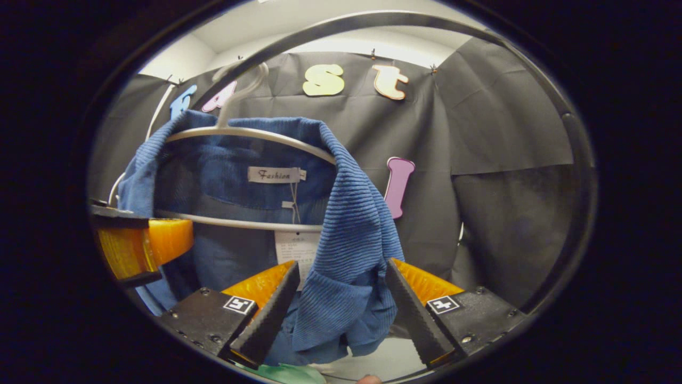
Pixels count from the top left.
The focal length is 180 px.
How far into the scene is point [446, 183], counting from the camera?
Answer: Close to 64.5 centimetres.
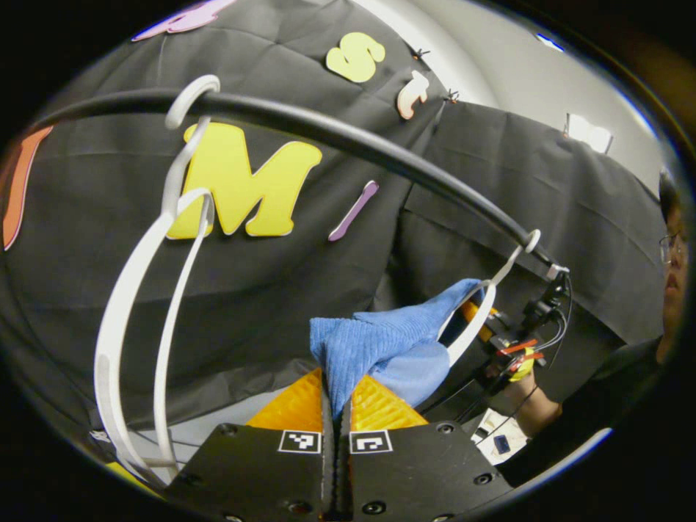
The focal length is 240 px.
How far into the scene is the black rail @ [340, 137], counting from the camera?
Answer: Close to 10.2 centimetres.
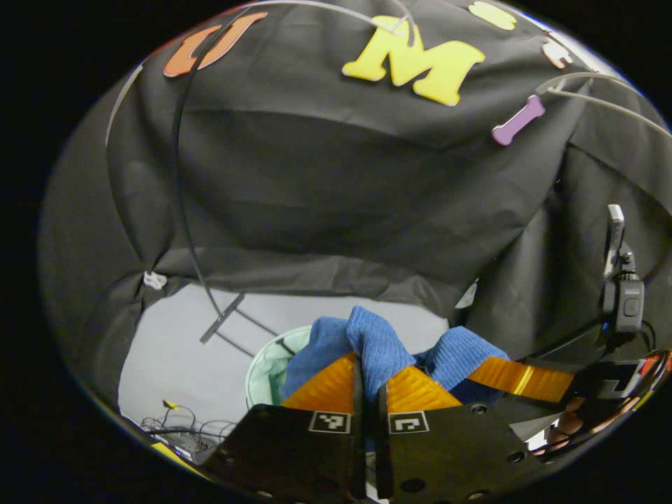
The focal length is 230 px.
How far into the scene is the blue ribbed knit garment @ [375, 346], counting from the camera?
Answer: Close to 12.3 centimetres.
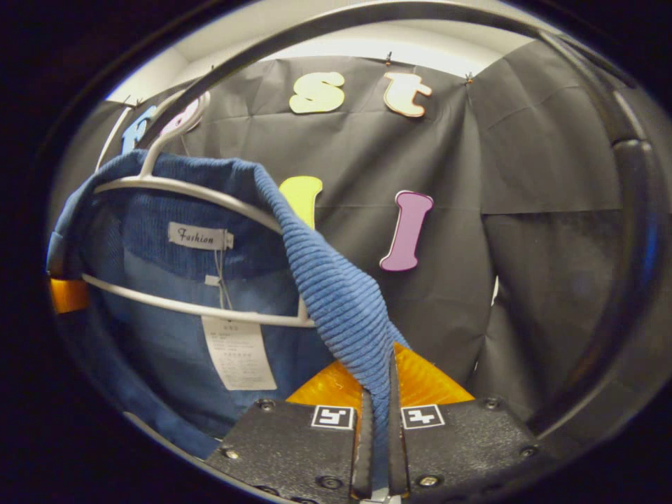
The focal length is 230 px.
How far into the scene is point [363, 145], counting from the camera?
Answer: Close to 59.9 centimetres.
